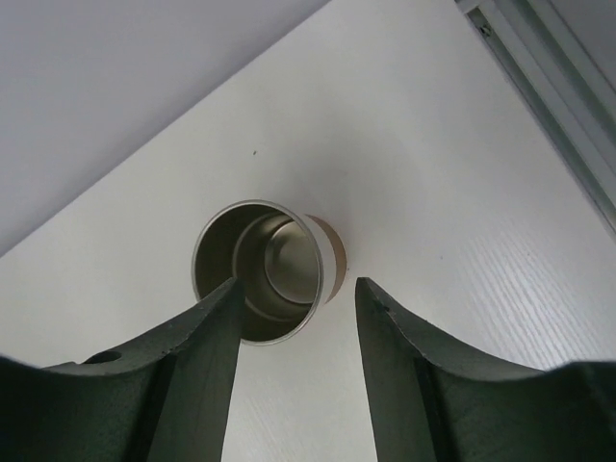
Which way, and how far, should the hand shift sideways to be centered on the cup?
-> left 12mm
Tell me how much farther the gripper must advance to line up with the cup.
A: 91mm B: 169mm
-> A
